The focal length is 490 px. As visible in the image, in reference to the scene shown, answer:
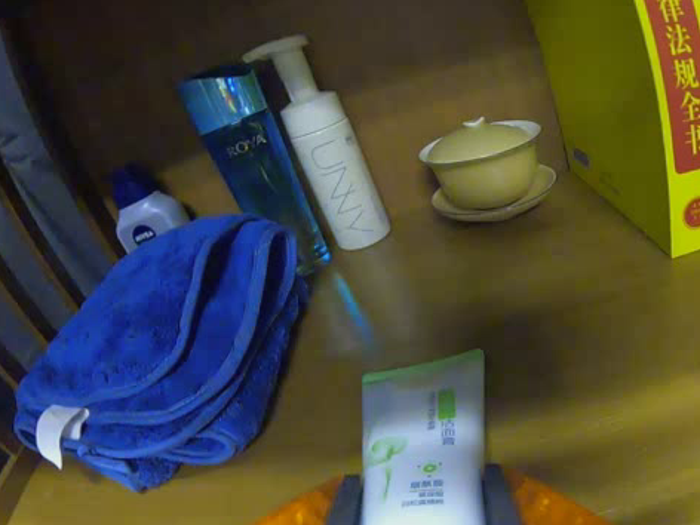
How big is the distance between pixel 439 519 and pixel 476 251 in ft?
0.751

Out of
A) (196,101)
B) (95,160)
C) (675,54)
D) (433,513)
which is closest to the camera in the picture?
(433,513)

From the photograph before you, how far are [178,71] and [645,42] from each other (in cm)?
33.7

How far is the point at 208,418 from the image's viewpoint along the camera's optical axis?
0.204 metres

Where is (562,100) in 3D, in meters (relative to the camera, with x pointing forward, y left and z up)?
(0.323, -0.155, 0.144)

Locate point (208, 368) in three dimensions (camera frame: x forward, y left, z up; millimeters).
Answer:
(217, 68, -56)

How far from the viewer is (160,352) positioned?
222mm

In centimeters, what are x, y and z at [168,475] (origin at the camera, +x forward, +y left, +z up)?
(21.5, 9.8, -12.2)

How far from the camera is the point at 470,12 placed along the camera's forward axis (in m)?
0.315

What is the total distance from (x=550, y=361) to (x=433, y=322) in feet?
0.246

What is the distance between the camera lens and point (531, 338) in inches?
8.60

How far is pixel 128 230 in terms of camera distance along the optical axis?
15.26 inches

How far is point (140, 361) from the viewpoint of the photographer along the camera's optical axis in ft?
0.734

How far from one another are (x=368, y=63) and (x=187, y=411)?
0.302 meters

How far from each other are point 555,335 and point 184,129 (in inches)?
13.32

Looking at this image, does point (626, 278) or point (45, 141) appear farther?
point (45, 141)

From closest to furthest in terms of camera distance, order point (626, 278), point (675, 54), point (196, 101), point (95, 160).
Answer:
point (675, 54) < point (626, 278) < point (196, 101) < point (95, 160)

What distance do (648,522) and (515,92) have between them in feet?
1.133

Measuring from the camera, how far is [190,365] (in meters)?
0.219

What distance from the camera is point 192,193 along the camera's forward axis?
0.413 meters

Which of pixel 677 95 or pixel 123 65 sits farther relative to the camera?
pixel 123 65

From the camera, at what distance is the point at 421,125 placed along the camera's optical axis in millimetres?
370
